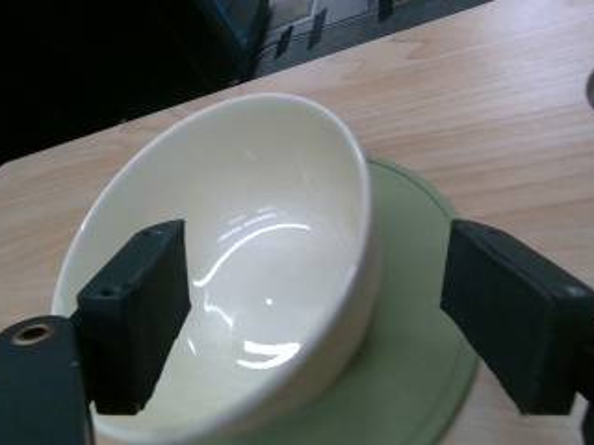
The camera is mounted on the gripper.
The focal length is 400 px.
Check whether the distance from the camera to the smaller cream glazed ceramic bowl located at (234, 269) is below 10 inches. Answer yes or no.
Yes
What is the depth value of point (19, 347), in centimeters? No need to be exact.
Looking through the camera, point (19, 347) is about 6 centimeters away.
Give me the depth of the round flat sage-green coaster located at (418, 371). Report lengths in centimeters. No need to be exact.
Looking through the camera, the round flat sage-green coaster located at (418, 371) is about 14 centimeters away.
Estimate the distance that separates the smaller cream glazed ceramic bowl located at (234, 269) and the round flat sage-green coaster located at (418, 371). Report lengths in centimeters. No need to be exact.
Going straight from the smaller cream glazed ceramic bowl located at (234, 269) to the round flat sage-green coaster located at (418, 371) covers 10 centimeters.
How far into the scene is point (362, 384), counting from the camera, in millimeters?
The camera sees point (362, 384) at a depth of 143 millimeters.
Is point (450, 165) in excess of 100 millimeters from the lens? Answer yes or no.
Yes
